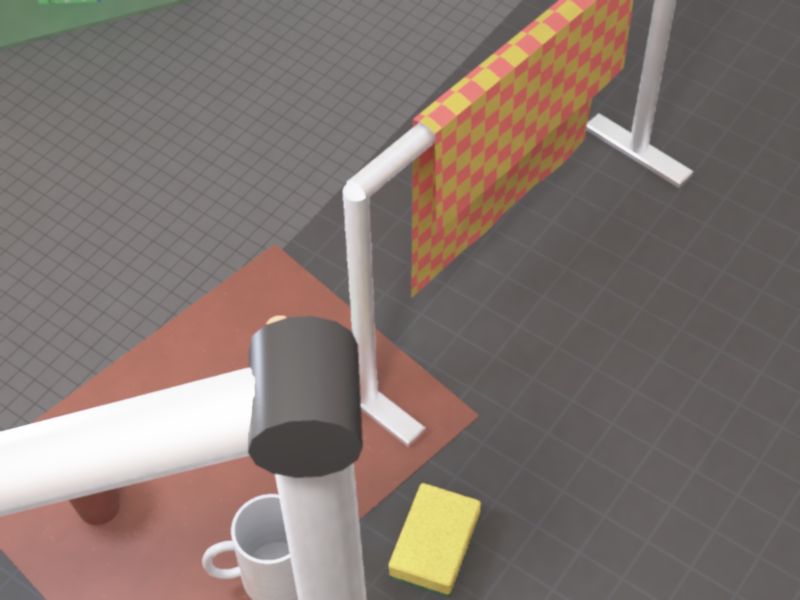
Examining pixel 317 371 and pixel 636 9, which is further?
pixel 636 9

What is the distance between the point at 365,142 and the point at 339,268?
1322mm

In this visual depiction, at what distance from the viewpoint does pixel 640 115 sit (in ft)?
6.161

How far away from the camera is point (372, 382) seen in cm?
166.9

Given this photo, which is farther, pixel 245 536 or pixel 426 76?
pixel 426 76

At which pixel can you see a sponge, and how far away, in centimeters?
[434,540], 158.0 centimeters

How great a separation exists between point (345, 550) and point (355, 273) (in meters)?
0.430

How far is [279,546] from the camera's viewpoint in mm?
1606

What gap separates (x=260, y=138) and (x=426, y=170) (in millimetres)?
1653

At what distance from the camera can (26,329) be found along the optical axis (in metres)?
2.845

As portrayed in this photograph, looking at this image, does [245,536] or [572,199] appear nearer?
[245,536]

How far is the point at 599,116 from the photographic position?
1.976 metres

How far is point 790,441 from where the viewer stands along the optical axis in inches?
66.33

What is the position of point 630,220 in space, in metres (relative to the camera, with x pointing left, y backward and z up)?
(-0.303, -1.884, 0.104)

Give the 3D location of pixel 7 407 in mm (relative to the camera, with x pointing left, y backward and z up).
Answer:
(750, -2738, -205)

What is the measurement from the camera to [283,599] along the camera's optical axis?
1.552 metres

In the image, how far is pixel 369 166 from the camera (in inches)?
55.60

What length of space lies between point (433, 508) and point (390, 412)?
14.6 cm
